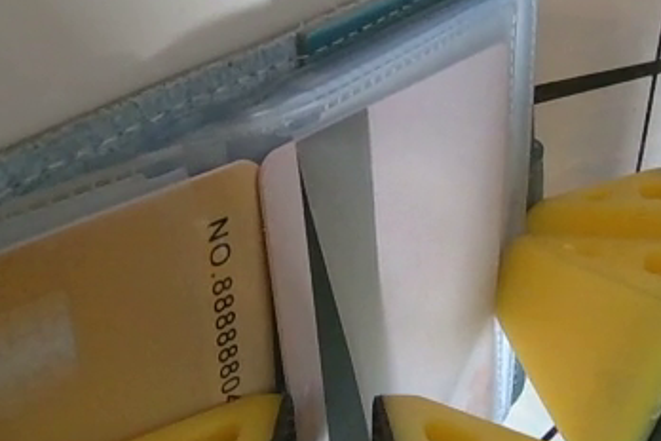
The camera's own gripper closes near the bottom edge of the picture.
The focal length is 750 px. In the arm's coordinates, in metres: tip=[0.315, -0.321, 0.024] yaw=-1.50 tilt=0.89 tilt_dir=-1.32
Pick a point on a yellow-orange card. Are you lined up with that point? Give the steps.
Yellow-orange card: at (4, 360)
Going straight down, the gripper lands at: (315, 418)
Error right in the image ≈ -0.035 m
Error up in the image ≈ 0.025 m
Image right, in the arm's axes = (cos(yaw), sin(yaw)) = (cos(-1.50), sin(-1.50)) = (0.071, -0.997)
Image up, in the arm's axes = (-sin(yaw), cos(yaw)) = (0.997, 0.071)
Move = error right * image right + error up * image up = -0.035 * (0.071, -0.997) + 0.025 * (0.997, 0.071) = (0.022, 0.037) m
New position = tip + move = (0.315, -0.321) + (0.022, 0.037) = (0.337, -0.284) m
Distance to move = sqrt(0.022^2 + 0.037^2) = 0.043 m
Lined up (within 0.02 m)? 0.043 >= 0.02, so no
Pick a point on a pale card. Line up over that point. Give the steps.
Pale card: at (285, 303)
Going straight down, the gripper lands at: (315, 418)
Error right in the image ≈ -0.005 m
Error up in the image ≈ 0.019 m
Image right, in the arm's axes = (cos(yaw), sin(yaw)) = (cos(-1.50), sin(-1.50)) = (0.071, -0.997)
Image up, in the arm's axes = (-sin(yaw), cos(yaw)) = (0.997, 0.071)
Move = error right * image right + error up * image up = -0.005 * (0.071, -0.997) + 0.019 * (0.997, 0.071) = (0.019, 0.006) m
New position = tip + move = (0.315, -0.321) + (0.019, 0.006) = (0.334, -0.315) m
Distance to move = sqrt(0.019^2 + 0.006^2) = 0.01992 m
Lined up already (within 0.02 m)? 0.01992 < 0.02, so yes
